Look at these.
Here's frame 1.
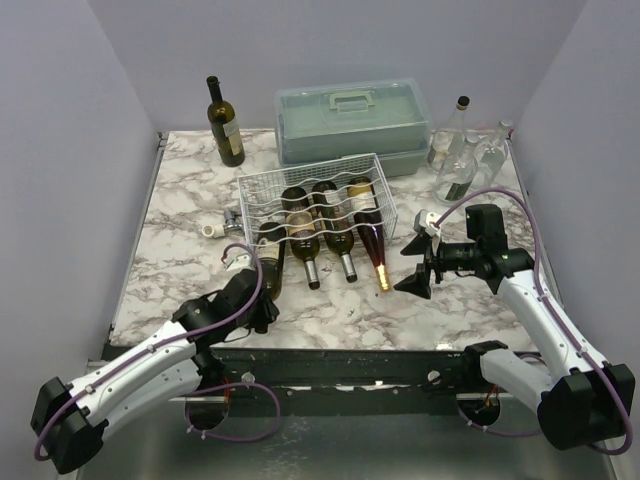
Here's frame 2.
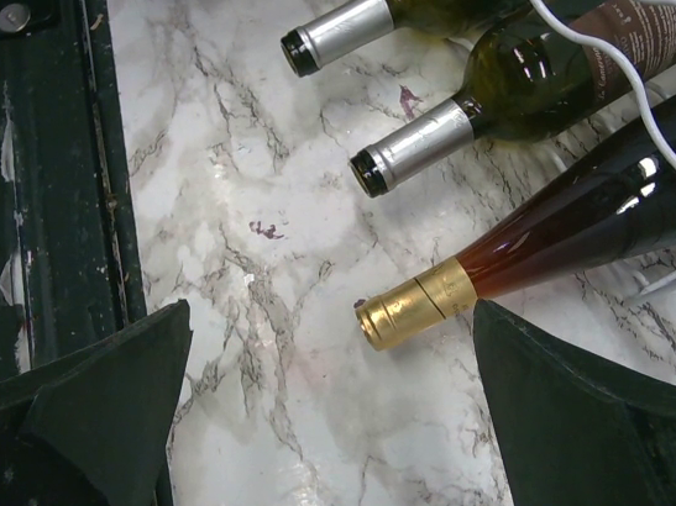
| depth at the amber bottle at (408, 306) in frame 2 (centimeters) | 25.6 |
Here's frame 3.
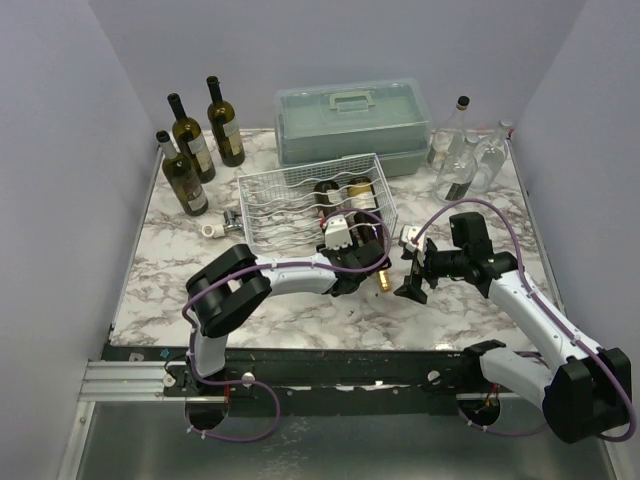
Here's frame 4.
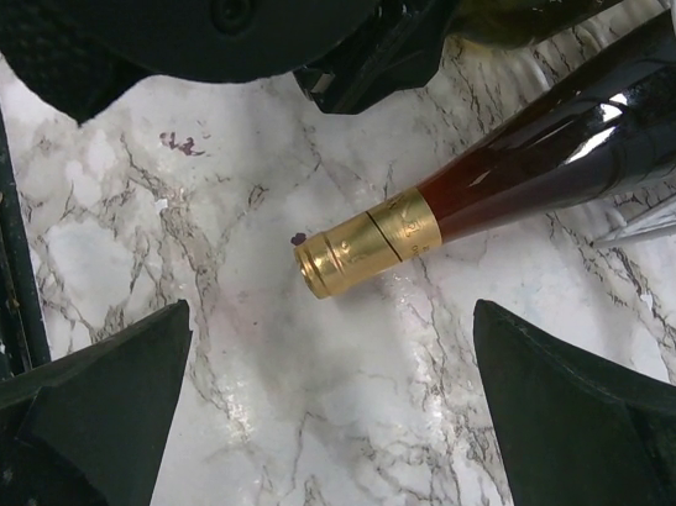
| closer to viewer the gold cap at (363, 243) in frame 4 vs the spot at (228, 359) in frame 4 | gold cap at (363, 243) in frame 4 |
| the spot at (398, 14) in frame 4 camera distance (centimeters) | 15.5 |
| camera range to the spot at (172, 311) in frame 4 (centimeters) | 13.9 |
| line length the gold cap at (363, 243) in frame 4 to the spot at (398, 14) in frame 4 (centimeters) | 9.3 |
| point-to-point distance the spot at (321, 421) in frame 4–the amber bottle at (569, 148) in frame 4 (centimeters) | 17.4 |
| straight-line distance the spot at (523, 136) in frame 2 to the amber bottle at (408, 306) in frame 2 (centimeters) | 12.0 |
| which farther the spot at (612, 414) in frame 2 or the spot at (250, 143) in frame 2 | spot at (250, 143) in frame 2 |
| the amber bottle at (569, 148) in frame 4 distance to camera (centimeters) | 20.3 |
